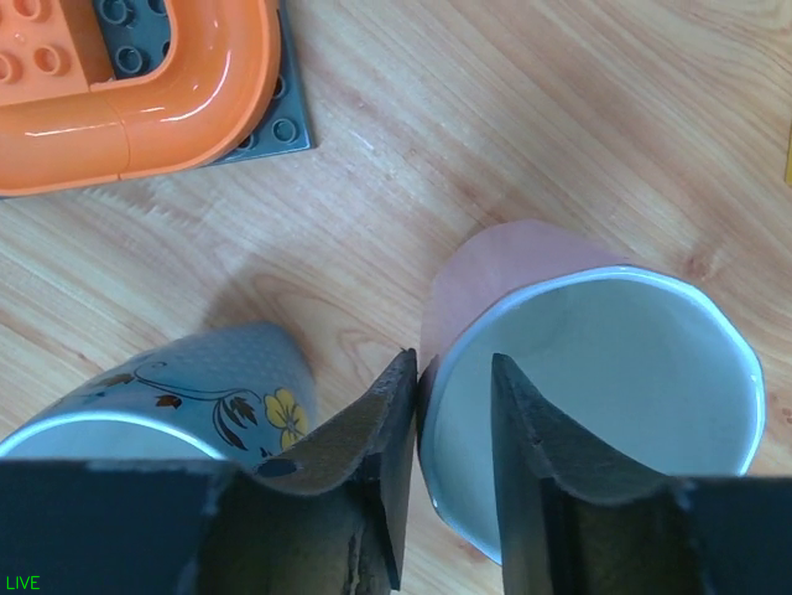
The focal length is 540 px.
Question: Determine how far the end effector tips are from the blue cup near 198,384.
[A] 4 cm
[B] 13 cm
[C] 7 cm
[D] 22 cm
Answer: [C] 7 cm

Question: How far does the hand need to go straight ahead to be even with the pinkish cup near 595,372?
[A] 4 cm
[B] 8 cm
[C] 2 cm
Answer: [C] 2 cm

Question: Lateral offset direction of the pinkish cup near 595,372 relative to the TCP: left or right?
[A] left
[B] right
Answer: [B] right

